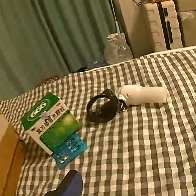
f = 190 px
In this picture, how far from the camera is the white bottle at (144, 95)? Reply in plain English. Maybe 360 millimeters.
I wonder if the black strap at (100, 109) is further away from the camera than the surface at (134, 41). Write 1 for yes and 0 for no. 0
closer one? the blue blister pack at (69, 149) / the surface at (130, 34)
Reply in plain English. Going with the blue blister pack at (69, 149).
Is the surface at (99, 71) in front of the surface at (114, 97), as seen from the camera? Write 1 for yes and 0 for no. 0
